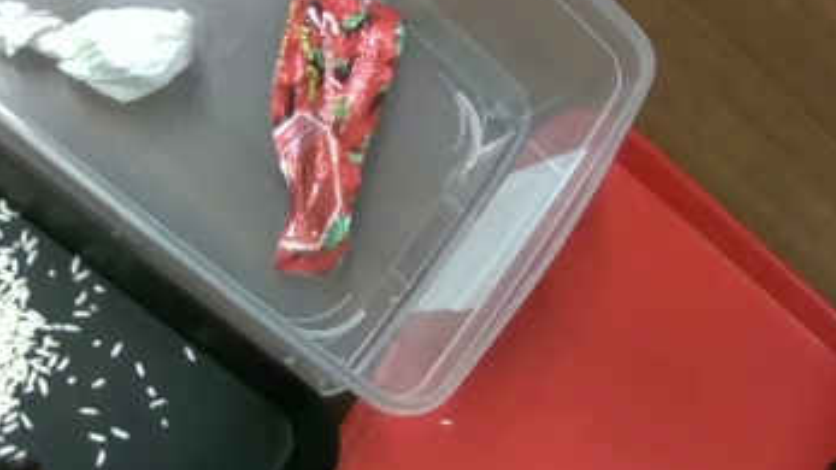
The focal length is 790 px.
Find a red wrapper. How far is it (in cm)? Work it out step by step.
Pixel: (345, 30)
Opposite edges: (272, 122), (366, 142)
Size in the image = √((366 − 272)² + (142 − 122)²) = 96 px
True size ≈ 4.2 cm
Depth = focal length × true size ÷ size in the image = 790 × 4.2 ÷ 96 = 34.6 cm
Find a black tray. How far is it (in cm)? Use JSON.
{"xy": [237, 463], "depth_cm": 31.9}
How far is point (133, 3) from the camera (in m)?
0.342
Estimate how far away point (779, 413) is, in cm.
43.0
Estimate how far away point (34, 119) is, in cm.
31.8
